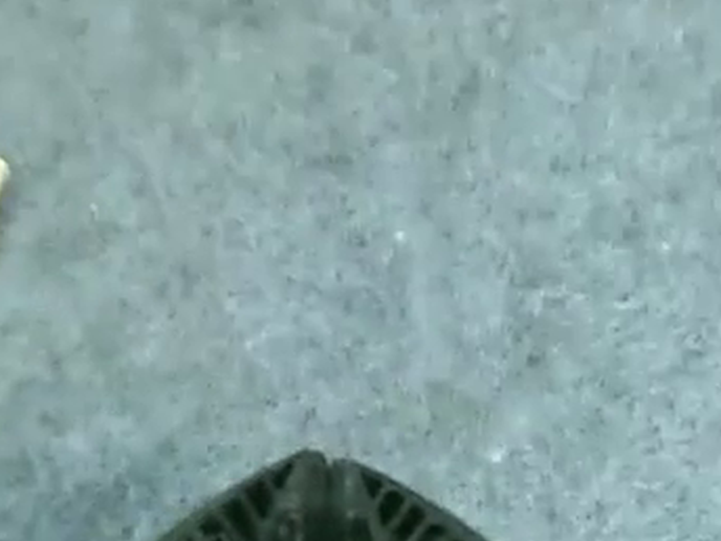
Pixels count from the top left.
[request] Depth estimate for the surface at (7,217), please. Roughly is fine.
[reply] Somewhere near 0.19 metres.
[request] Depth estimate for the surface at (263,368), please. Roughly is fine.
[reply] Somewhere near 0.17 metres.
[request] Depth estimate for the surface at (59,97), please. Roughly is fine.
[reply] Somewhere near 0.20 metres.
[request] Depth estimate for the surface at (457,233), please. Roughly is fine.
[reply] Somewhere near 0.18 metres.
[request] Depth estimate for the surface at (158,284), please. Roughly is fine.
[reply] Somewhere near 0.18 metres.
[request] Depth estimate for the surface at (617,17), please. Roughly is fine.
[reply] Somewhere near 0.19 metres.
